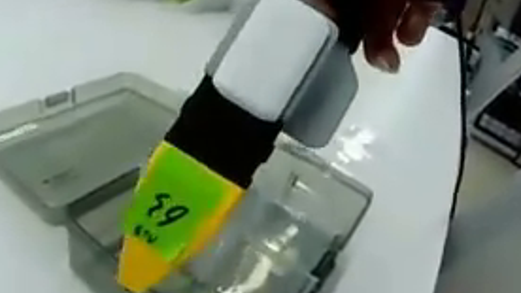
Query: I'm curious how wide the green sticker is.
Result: 2.5 cm
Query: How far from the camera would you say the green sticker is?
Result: 13.2 cm
